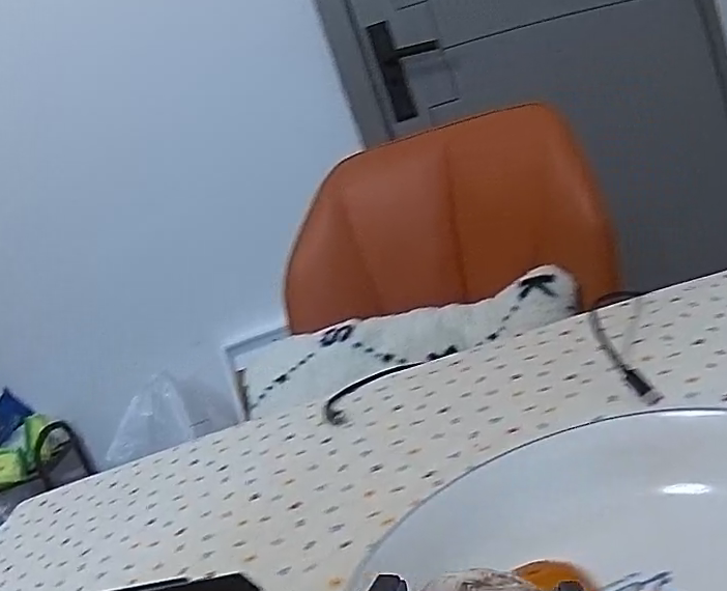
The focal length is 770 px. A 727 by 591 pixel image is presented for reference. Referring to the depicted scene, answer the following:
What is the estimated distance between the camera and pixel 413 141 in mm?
1097

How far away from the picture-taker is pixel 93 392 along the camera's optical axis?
2006 mm

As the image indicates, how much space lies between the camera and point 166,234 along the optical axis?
1.888m

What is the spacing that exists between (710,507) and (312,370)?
0.731m

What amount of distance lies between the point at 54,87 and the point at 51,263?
1.488 ft

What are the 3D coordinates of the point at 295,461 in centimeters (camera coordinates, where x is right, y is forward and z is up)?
(-4.9, 53.3, -11.5)

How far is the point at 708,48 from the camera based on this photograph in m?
1.648

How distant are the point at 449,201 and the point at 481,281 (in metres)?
0.117

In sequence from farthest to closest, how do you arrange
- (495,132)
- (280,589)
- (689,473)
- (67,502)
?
(495,132) > (67,502) > (280,589) > (689,473)

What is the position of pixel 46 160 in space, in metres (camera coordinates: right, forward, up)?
(-0.822, 1.865, 0.365)

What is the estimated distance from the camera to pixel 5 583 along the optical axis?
0.521 m

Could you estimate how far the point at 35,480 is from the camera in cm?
186.7

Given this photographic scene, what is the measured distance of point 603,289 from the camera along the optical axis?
0.851 metres

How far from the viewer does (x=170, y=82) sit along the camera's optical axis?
179.9 cm

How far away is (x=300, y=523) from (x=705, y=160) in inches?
63.04

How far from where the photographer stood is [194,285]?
1914mm

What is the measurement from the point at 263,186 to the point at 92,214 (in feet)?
1.494

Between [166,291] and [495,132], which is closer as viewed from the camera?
[495,132]

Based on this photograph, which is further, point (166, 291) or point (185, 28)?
point (166, 291)

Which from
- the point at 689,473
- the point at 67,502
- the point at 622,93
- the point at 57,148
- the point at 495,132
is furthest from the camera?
the point at 57,148

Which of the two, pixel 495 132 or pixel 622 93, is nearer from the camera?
pixel 495 132

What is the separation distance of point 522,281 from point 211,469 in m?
0.468

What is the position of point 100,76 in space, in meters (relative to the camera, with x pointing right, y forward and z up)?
(-0.661, 1.805, 0.554)
